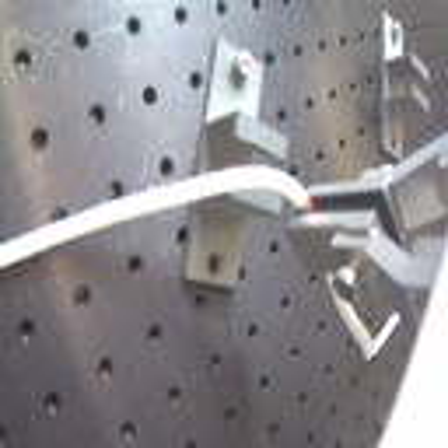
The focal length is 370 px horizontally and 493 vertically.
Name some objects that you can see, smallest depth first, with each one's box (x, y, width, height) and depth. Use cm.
- gray cable clip bracket: [186, 38, 101, 249], 14.5 cm
- gray cable clip bracket: [382, 14, 48, 147], 25.2 cm

